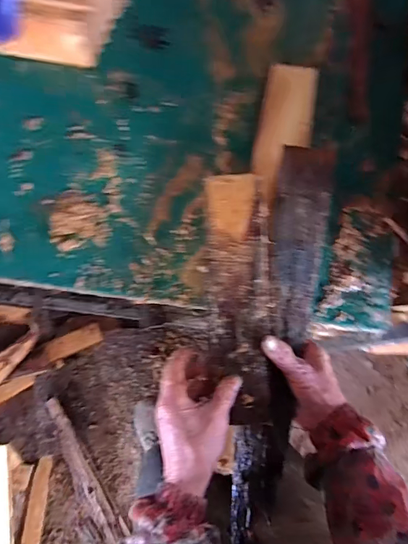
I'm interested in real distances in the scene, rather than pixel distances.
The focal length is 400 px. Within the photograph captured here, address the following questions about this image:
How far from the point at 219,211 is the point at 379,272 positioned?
0.24m

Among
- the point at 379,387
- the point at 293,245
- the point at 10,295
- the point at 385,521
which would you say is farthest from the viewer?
the point at 379,387

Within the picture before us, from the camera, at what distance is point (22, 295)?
1205 mm

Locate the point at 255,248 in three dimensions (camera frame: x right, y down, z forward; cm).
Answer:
(6.4, -2.8, 49.5)

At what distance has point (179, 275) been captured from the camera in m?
0.53

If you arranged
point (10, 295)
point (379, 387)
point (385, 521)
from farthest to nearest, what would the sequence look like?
point (379, 387) → point (10, 295) → point (385, 521)

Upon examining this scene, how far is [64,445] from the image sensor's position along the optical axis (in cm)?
126.2

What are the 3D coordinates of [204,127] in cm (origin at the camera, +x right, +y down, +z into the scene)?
(0.3, -19.4, 56.9)

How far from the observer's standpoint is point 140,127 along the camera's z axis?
0.56 metres

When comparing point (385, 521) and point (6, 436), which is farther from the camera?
point (6, 436)

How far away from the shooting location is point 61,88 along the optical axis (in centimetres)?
57.6

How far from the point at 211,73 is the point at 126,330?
3.119 ft

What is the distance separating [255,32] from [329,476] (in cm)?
59.8

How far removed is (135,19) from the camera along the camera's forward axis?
0.59 metres

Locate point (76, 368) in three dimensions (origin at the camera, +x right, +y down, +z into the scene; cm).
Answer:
(-40.9, 31.6, 132.9)

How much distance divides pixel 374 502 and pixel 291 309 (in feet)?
0.74

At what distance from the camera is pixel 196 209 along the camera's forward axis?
543 millimetres

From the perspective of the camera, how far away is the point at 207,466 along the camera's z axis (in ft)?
1.25

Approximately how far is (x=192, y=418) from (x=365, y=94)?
1.635ft

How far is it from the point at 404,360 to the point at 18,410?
4.268ft

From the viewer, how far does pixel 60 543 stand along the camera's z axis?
4.041ft

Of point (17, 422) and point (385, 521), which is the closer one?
point (385, 521)

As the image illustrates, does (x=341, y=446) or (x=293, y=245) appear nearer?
(x=341, y=446)
